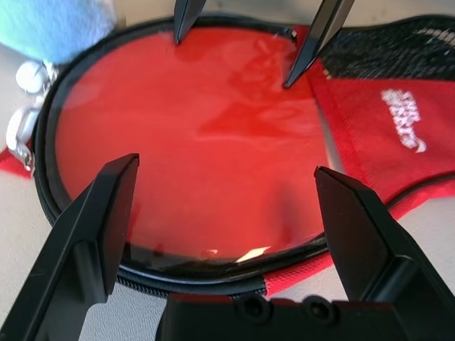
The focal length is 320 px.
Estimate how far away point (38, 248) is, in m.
0.158
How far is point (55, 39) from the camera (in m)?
0.199
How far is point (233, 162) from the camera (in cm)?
16.7
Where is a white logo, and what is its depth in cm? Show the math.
Location: (401, 102)
Edge pixels: (394, 89), (421, 151)
Span in pixels = √((421 - 394)² + (151 - 89)²) = 68 px
True span ≈ 3.6 cm
Distance = focal length · true span / span in pixels = 320 · 3.6 / 68 = 16.9 cm
